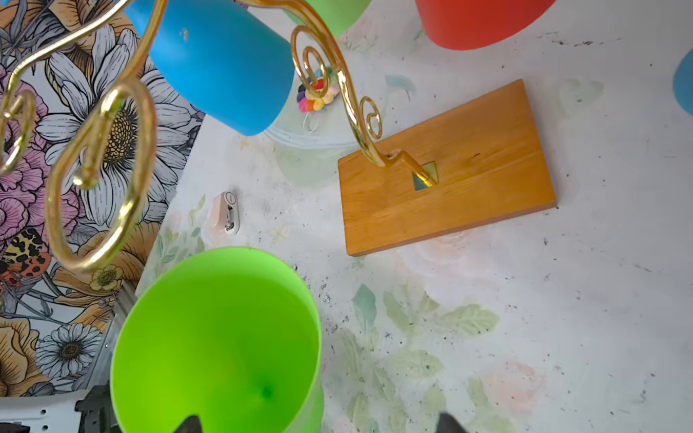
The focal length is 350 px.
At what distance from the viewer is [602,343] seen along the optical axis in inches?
11.52

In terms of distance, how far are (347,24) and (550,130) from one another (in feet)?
0.72

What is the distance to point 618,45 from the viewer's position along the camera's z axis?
0.34 m

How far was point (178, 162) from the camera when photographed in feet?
2.39

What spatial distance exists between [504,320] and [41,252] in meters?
0.75

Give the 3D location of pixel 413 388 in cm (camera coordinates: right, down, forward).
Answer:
(6.8, 16.9, 35.8)

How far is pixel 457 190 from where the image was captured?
1.187 feet

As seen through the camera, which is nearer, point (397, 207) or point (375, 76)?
point (397, 207)

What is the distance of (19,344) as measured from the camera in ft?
1.97

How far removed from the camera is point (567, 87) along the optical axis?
1.157ft

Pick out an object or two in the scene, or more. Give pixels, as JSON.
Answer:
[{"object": "wine glass rack", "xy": [474, 162]}]

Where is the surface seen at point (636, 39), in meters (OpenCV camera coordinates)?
(0.250, -0.143, 0.334)

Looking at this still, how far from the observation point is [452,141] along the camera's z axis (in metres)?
0.38

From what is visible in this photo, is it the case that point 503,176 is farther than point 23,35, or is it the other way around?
point 23,35

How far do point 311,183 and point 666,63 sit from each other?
1.207 ft

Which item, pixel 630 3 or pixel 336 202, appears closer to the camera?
pixel 630 3

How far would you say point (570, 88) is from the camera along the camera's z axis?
1.150 ft

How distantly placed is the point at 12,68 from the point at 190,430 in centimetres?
66.9
